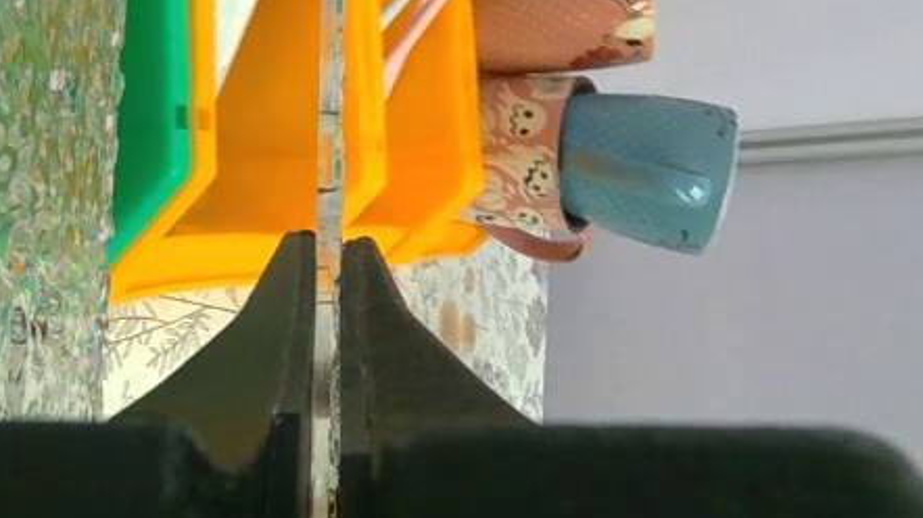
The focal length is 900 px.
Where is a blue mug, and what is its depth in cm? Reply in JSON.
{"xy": [646, 149], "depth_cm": 45.5}
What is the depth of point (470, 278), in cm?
69.0
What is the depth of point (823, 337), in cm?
82.0
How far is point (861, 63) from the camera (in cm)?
76.4
